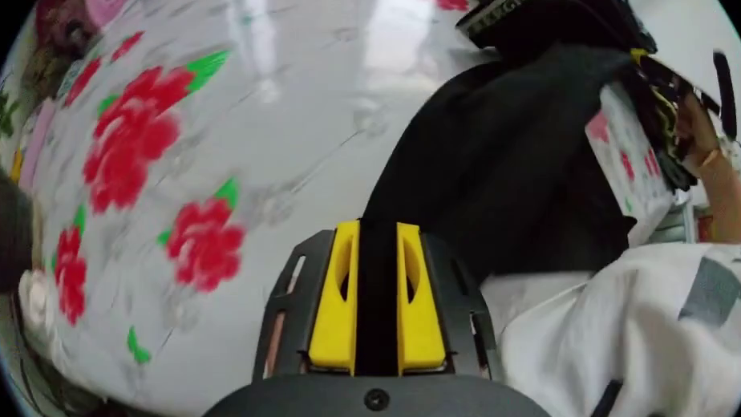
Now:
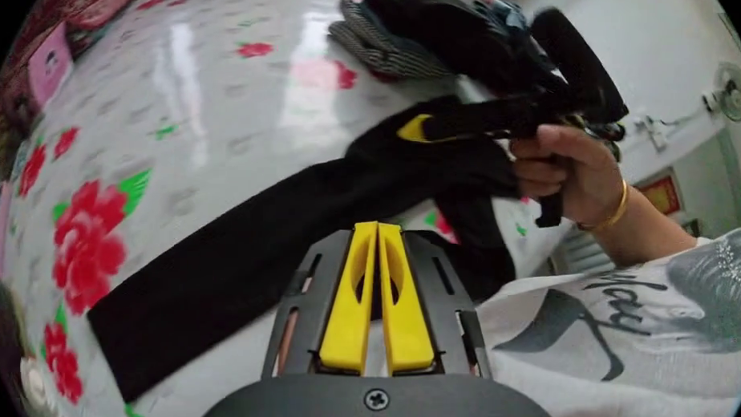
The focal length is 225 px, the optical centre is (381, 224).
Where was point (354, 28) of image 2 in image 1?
out of view
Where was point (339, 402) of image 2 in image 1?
on the gripper
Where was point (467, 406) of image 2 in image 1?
on the gripper
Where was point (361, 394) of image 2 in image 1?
on the gripper
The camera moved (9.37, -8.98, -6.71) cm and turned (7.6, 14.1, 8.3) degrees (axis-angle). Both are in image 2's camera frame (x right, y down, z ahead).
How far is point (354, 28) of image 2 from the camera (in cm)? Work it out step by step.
In image 1: out of view, so can't triangulate
Estimated depth ≈ 46.6 cm
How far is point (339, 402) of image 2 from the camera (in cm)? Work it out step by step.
In image 1: it moves with the camera, so can't triangulate
Estimated depth ≈ 4.5 cm
